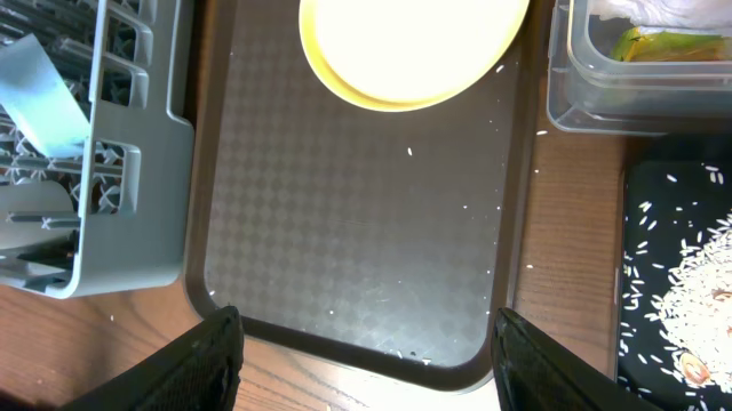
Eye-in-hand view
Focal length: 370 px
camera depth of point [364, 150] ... 31.8 cm
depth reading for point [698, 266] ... 23.2 cm
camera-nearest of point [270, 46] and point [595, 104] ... point [595, 104]
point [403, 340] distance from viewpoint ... 30.0 cm
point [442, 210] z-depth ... 29.3 cm
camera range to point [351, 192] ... 32.1 cm
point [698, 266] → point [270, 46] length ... 37.6 cm
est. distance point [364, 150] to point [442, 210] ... 8.3 cm
